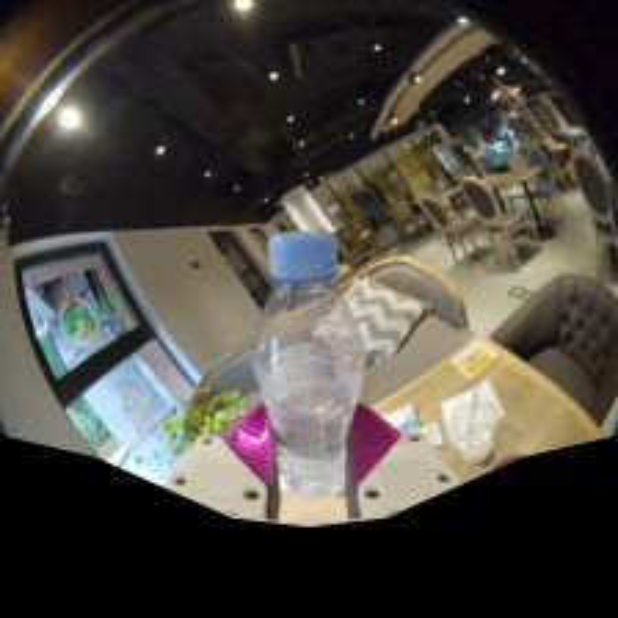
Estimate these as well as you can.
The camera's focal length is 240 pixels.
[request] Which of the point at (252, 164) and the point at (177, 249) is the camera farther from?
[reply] The point at (252, 164)
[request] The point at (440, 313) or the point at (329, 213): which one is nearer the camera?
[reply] The point at (440, 313)
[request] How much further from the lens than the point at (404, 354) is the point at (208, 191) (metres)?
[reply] 2.57 meters
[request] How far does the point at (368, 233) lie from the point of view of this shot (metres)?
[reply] 4.81 meters
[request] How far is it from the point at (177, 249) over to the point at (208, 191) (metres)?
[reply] 1.77 meters
